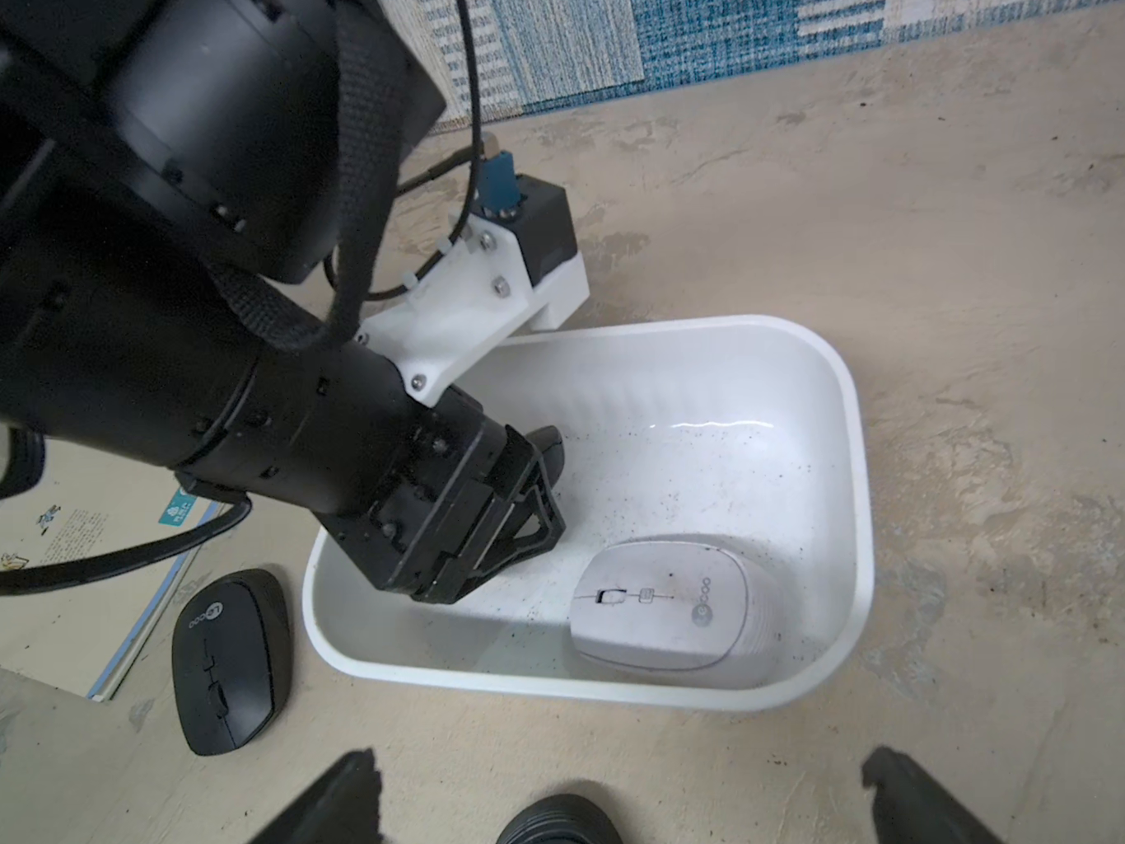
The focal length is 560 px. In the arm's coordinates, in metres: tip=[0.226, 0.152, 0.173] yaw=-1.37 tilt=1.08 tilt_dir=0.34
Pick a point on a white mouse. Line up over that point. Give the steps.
White mouse: pixel (673, 616)
Where the gripper would land: (728, 843)
Offset right in the image ≈ -0.012 m
Offset up in the image ≈ 0.077 m
Image right, in the arm's axes = (cos(yaw), sin(yaw)) = (cos(-1.37), sin(-1.37)) = (0.199, -0.980)
Image up, in the arm's axes = (-sin(yaw), cos(yaw)) = (0.980, 0.199)
Move = offset right × image right + offset up × image up = -0.012 × (0.199, -0.980) + 0.077 × (0.980, 0.199) = (0.073, 0.027) m
Target = tip + move = (0.226, 0.152) + (0.073, 0.027) = (0.299, 0.179) m
Distance to move = √(0.073² + 0.027²) = 0.078 m
Lined up before moving (within 0.02 m)? 0.078 ≥ 0.02, so no
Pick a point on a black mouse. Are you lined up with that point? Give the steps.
Black mouse: pixel (234, 633)
Where the gripper would land: (728, 843)
Offset right in the image ≈ -0.258 m
Offset up in the image ≈ 0.092 m
Image right, in the arm's axes = (cos(yaw), sin(yaw)) = (cos(-1.37), sin(-1.37)) = (0.199, -0.980)
Image up, in the arm's axes = (-sin(yaw), cos(yaw)) = (0.980, 0.199)
Move = offset right × image right + offset up × image up = -0.258 × (0.199, -0.980) + 0.092 × (0.980, 0.199) = (0.039, 0.271) m
Target = tip + move = (0.226, 0.152) + (0.039, 0.271) = (0.265, 0.423) m
Distance to move = √(0.039² + 0.271²) = 0.274 m
Lined up (within 0.02 m)? 0.274 ≥ 0.02, so no
